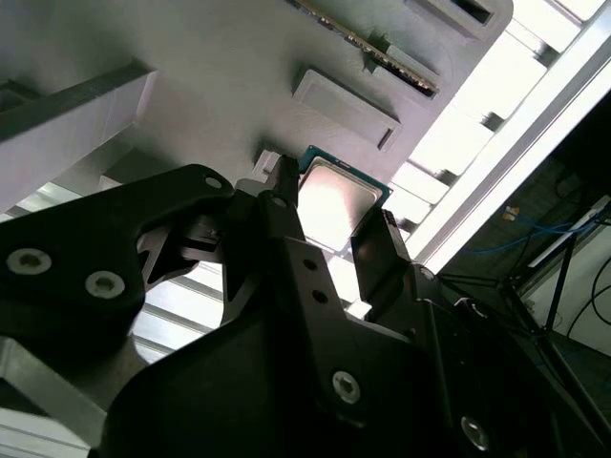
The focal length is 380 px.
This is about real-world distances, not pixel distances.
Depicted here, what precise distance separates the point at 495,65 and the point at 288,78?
0.359 ft

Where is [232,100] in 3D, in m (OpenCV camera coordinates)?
(-0.039, -0.068, 0.202)

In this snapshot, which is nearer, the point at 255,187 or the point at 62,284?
the point at 62,284

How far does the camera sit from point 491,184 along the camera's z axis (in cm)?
23.4

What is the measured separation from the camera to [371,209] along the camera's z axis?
0.152 meters

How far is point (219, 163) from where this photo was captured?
0.221 metres

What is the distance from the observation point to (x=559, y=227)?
4.015ft

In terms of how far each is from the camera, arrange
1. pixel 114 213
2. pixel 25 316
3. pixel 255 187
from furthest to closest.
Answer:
pixel 255 187 → pixel 114 213 → pixel 25 316

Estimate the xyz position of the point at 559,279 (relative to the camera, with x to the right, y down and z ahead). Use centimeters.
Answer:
(70.6, 14.4, 103.5)

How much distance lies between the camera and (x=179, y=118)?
0.208m

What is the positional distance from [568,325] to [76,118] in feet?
5.103

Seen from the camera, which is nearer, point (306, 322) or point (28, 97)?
point (306, 322)

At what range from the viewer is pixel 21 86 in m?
0.201

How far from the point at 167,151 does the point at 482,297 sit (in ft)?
4.440

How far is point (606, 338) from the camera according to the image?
1.309 meters

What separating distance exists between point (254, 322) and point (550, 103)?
0.704 feet

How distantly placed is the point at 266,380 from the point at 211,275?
0.717ft

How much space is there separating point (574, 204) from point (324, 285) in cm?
140.0

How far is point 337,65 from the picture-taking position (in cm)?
19.1

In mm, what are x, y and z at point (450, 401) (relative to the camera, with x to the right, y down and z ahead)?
(27, 33, 70)

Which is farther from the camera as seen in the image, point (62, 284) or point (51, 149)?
point (51, 149)

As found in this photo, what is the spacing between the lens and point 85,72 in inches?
7.72

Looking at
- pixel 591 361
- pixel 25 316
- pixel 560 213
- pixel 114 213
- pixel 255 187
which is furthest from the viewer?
pixel 591 361
